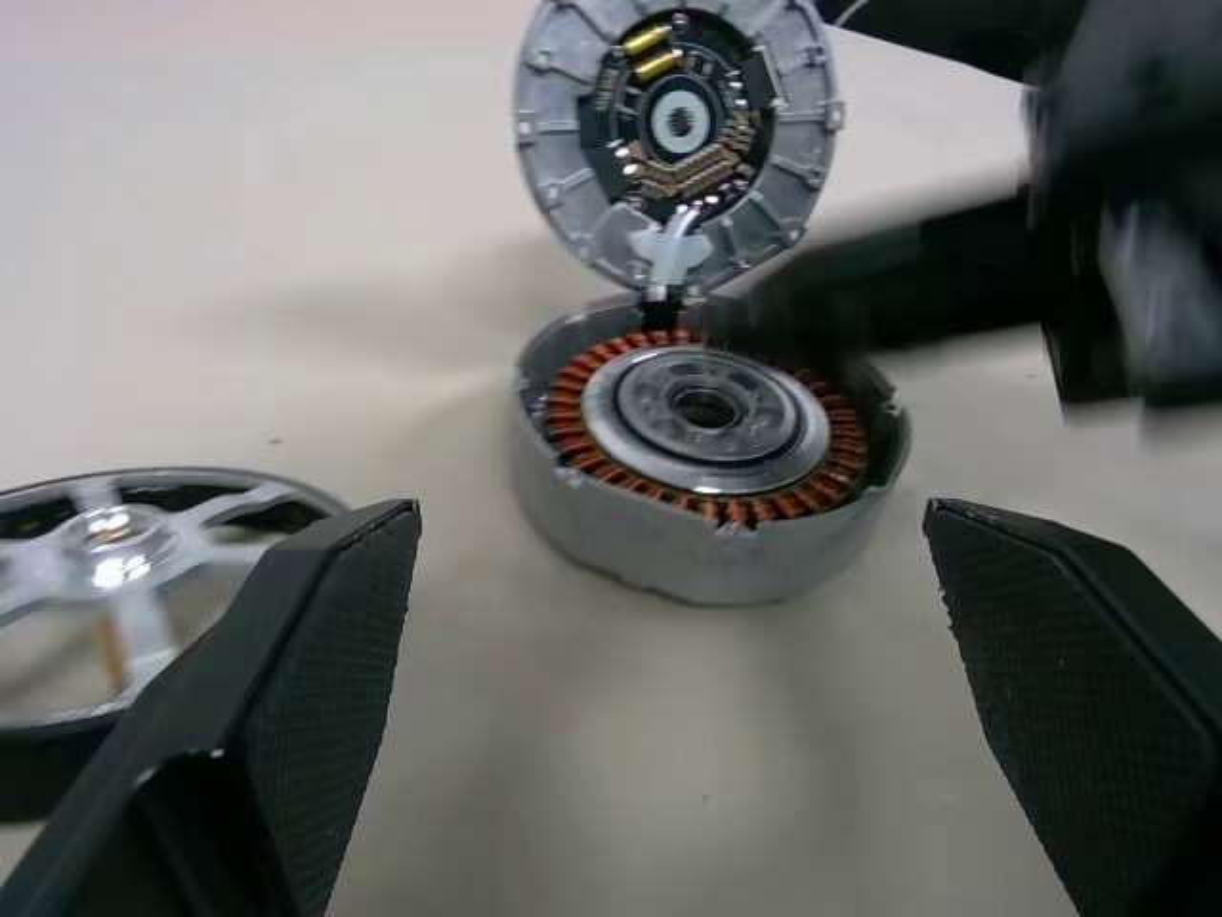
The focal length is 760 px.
- width of the copper-wound round motor housing at (715, 543): 3 inches
- which farther the lid at (676, 125) vs the copper-wound round motor housing at (715, 543): the lid
- dist the lid at (676, 125) to the copper-wound round motor housing at (715, 543): 5 inches
